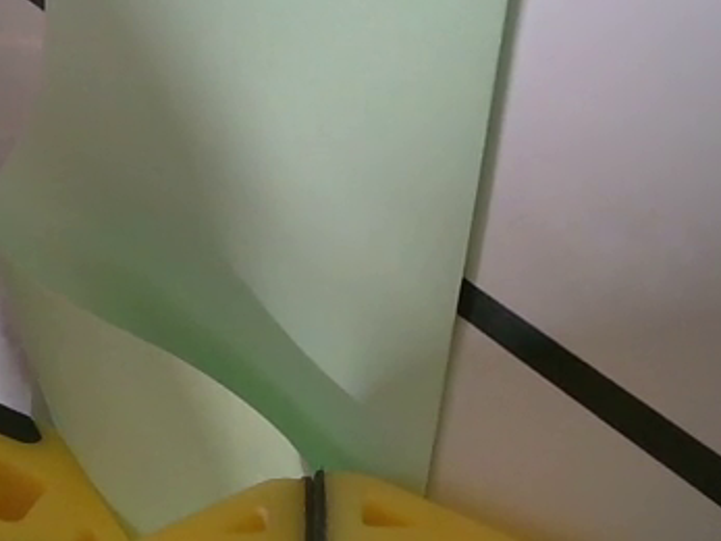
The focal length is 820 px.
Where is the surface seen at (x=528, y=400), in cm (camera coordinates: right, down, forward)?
(1.6, 1.3, 8.3)

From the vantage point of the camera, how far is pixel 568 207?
76 millimetres

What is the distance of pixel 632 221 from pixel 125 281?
87 mm

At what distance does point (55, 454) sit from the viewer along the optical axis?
120 mm

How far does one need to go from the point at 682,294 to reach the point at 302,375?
0.051 m

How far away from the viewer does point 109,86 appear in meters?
0.126

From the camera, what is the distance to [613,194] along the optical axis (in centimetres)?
7.3

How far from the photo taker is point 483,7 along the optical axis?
0.078 metres

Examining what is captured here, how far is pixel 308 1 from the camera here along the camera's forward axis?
9.3cm

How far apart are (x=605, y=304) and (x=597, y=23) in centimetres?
2.5

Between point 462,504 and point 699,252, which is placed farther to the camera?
point 462,504

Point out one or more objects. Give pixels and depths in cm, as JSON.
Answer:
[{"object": "curled paper", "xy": [279, 26], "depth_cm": 9.7}]

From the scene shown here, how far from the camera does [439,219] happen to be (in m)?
0.086

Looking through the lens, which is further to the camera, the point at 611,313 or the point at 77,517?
the point at 77,517

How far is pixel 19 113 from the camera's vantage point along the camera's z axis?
0.495 feet

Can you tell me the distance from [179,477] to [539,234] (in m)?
0.077

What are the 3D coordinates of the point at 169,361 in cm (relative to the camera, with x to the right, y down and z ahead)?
(-3.0, 1.4, 12.7)
